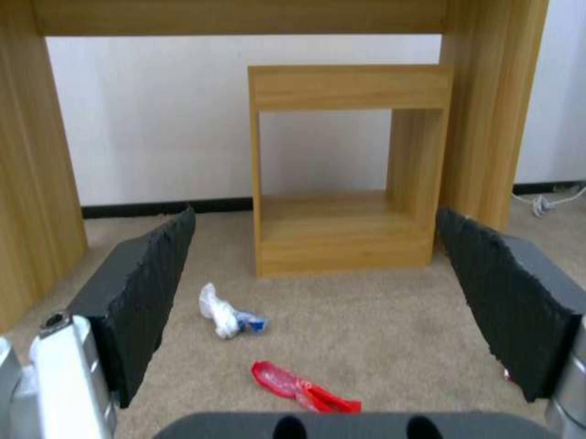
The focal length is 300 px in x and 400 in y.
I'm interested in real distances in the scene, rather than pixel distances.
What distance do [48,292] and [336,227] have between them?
0.92 meters

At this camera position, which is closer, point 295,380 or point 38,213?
point 295,380

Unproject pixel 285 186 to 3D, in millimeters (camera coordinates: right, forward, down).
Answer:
(-44, 1374, -113)

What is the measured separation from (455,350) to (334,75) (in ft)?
2.02

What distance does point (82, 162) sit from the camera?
4.172 ft

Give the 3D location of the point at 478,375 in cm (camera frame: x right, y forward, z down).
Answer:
(40.2, 63.6, 25.6)

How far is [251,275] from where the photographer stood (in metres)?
0.95

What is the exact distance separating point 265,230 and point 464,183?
25.48 inches

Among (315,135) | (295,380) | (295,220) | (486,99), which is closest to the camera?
(295,380)

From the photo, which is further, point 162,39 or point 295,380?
point 162,39

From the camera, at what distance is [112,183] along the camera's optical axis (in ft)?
4.28

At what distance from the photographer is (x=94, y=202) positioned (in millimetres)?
1315

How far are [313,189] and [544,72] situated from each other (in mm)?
1153

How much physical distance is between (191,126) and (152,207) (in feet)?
1.09

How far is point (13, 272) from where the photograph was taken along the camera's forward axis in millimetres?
778

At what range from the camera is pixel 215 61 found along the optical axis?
1.23 m

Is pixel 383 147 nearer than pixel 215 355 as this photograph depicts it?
No

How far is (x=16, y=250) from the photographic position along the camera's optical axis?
0.79 meters

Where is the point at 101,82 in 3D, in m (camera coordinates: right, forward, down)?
(-0.804, 1.205, -0.427)

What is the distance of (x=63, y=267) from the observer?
965 mm

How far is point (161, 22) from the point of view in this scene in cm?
92.6

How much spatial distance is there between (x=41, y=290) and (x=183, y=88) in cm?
74.4

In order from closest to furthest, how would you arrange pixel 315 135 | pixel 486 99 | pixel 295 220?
1. pixel 486 99
2. pixel 295 220
3. pixel 315 135
